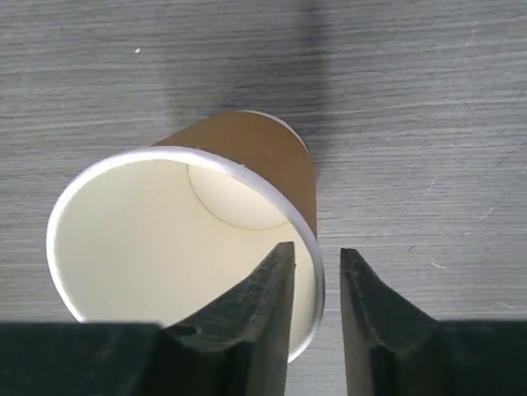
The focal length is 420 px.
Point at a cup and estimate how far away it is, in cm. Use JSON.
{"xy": [167, 222], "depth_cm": 18.4}
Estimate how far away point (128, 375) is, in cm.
3.5
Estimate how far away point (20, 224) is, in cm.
23.8
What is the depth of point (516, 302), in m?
0.236
